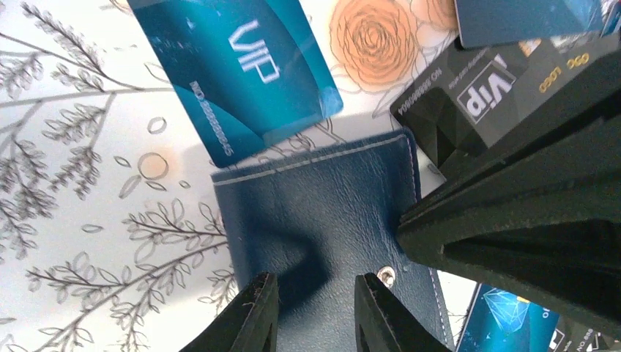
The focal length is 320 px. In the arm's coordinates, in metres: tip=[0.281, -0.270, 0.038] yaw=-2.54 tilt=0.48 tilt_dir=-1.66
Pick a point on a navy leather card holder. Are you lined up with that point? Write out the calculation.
Navy leather card holder: pixel (313, 205)
Going straight down, the gripper lands at: (301, 268)
Offset right in the picture ≈ 0.005 m
Offset up in the picture ≈ 0.022 m
Picture right, in the arm's axes = (cos(yaw), sin(yaw)) = (cos(-2.54), sin(-2.54)) = (-0.824, -0.566)
Picture up, in the arm's axes = (-sin(yaw), cos(yaw)) = (0.566, -0.824)
Move = offset right * picture right + offset up * picture up = 0.005 * (-0.824, -0.566) + 0.022 * (0.566, -0.824) = (0.008, -0.021) m
Goal = tip + move = (0.281, -0.270) + (0.008, -0.021) = (0.289, -0.291) m
Distance to move = sqrt(0.008^2 + (-0.021)^2) = 0.022 m
Lined up (within 0.02 m)? 0.022 >= 0.02, so no
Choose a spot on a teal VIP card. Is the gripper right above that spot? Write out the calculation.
Teal VIP card: pixel (510, 325)
Going straight down, the gripper lands at: (301, 268)
Offset right in the picture ≈ 0.108 m
Offset up in the picture ≈ -0.046 m
Picture right, in the arm's axes = (cos(yaw), sin(yaw)) = (cos(-2.54), sin(-2.54)) = (-0.824, -0.566)
Picture up, in the arm's axes = (-sin(yaw), cos(yaw)) = (0.566, -0.824)
Move = offset right * picture right + offset up * picture up = 0.108 * (-0.824, -0.566) + (-0.046) * (0.566, -0.824) = (-0.115, -0.023) m
Goal = tip + move = (0.281, -0.270) + (-0.115, -0.023) = (0.166, -0.293) m
Distance to move = sqrt((-0.115)^2 + (-0.023)^2) = 0.117 m
Lined up (within 0.02 m)? 0.117 >= 0.02, so no
